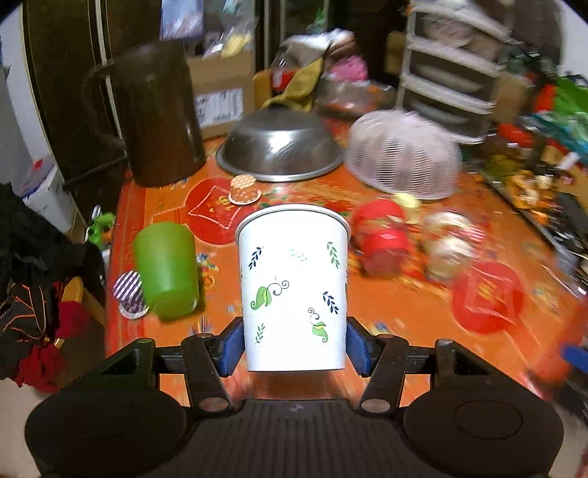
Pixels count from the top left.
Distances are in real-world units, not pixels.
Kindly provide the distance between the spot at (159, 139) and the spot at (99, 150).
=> About 729 millimeters apart.
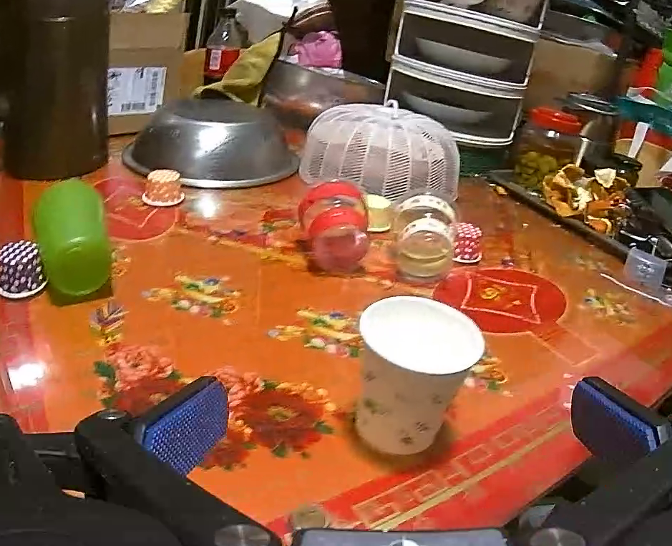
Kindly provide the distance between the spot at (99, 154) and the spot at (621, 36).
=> About 1108 millimeters apart.
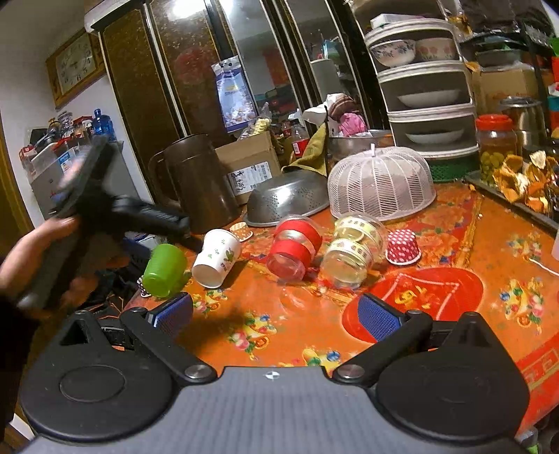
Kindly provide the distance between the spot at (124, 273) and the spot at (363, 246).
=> About 1127 millimeters apart.
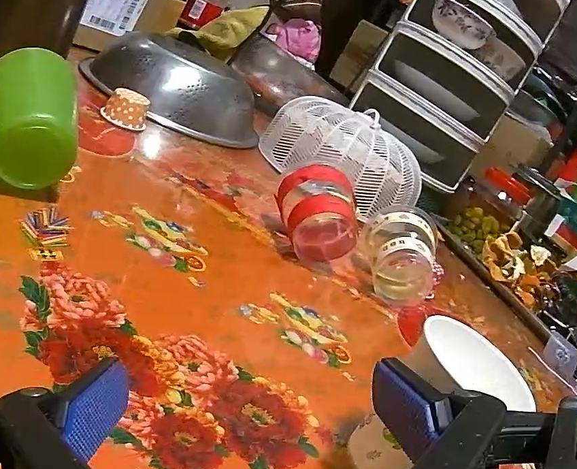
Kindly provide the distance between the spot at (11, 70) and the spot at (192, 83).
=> About 295 millimeters apart.
